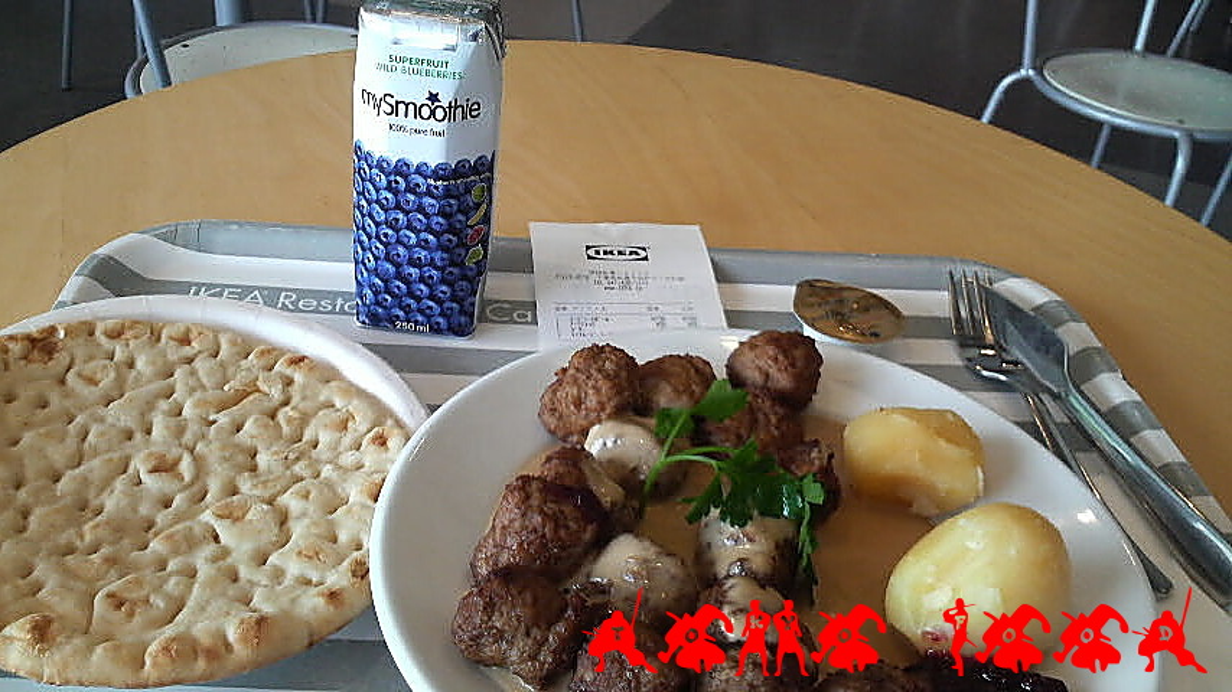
(1) Verify: width of the boiled potato @ (980, 575) > 76 millimetres? (Y/N)
Solution: N
(2) Quick check: width of the fork tine @ (983, 309)?
Solution: approx. 4 millimetres
(3) Is the breadth of the meatball @ (541, 528) smaller than 60 millimetres? (Y/N)
Solution: Y
